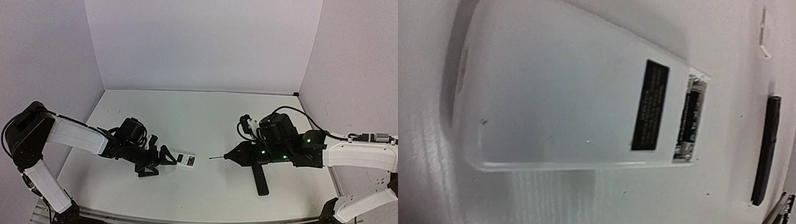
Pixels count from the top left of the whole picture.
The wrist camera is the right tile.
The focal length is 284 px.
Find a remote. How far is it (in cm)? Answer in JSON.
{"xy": [565, 86], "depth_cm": 8.6}
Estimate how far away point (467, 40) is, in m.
0.069
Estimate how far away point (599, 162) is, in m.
0.104
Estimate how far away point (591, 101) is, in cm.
9.5
